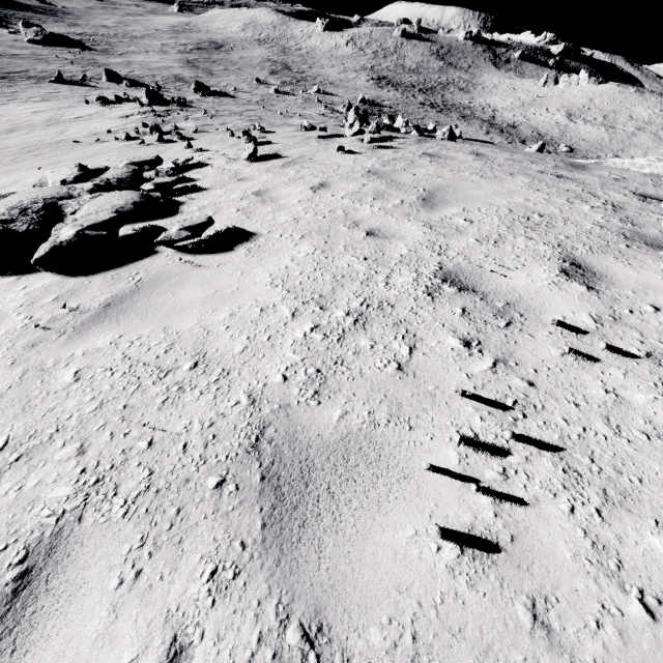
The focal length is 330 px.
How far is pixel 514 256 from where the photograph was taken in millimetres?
3168

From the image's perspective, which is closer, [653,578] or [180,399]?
[653,578]

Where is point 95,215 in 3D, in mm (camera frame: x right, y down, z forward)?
(-3155, -1546, 4438)

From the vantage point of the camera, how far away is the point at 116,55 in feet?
181

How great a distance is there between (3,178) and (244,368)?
13.6m

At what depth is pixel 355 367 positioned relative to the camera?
2182mm

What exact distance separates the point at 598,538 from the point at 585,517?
0.25ft

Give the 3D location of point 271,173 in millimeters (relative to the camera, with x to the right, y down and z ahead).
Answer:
(-1251, -3319, 6965)

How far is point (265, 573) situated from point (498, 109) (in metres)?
74.2

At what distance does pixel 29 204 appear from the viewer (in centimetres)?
535

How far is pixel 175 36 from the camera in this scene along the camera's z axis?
7806 centimetres

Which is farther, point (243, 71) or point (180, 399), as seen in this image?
point (243, 71)

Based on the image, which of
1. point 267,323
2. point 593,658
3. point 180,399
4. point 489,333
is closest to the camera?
point 593,658

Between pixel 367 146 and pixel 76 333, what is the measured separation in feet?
27.3

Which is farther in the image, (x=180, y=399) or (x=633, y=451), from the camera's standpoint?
(x=180, y=399)

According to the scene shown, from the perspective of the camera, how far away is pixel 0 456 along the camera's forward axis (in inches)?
74.4

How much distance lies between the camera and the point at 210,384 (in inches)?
86.0

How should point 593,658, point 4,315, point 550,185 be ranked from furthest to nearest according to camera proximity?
point 550,185 > point 4,315 > point 593,658

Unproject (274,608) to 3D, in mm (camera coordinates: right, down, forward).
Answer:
(-211, 1019, 1219)

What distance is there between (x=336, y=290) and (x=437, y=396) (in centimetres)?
142

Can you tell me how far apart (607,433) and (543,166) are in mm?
6668

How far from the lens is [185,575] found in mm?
1330

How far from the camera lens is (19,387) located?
2.35 meters
